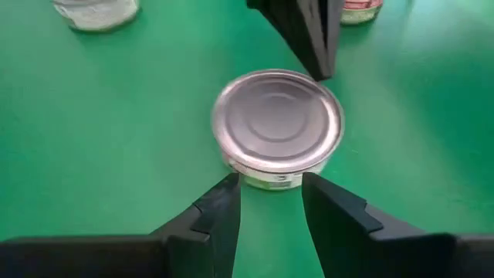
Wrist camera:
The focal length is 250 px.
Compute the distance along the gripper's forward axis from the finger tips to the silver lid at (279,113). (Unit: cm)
Around 6.4 centimetres.

